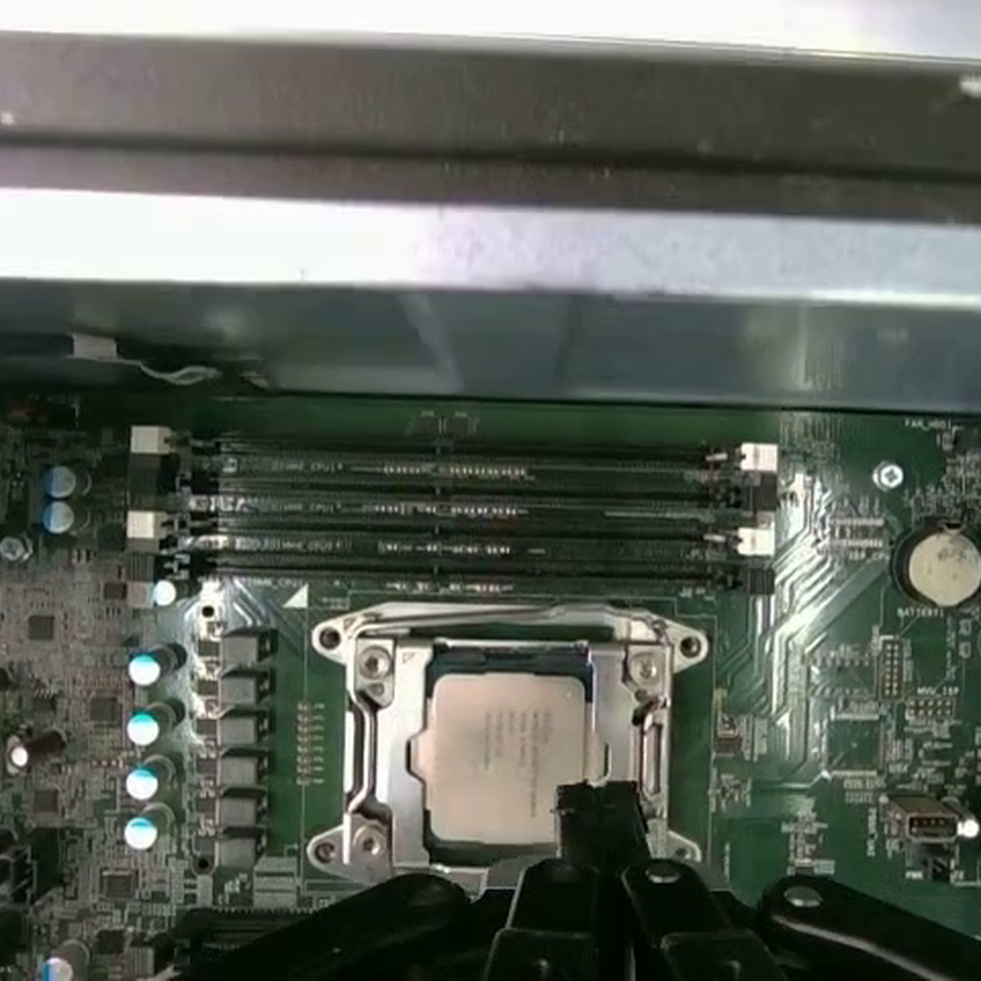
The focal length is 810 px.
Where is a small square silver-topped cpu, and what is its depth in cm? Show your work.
Position in the image: (501, 740)
Endpoints: (496, 845), (505, 673)
Apparent size = sqrt((505 - 496)^2 + (845 - 673)^2) = 172 px
Actual size ≈ 4.4 cm
Distance = focal length * actual size / apparent size = 810 * 4.4 / 172 = 20.7 cm
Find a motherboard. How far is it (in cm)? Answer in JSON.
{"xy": [248, 659], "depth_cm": 20.4}
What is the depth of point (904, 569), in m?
0.21
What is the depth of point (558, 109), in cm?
6.2
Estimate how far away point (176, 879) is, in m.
0.21
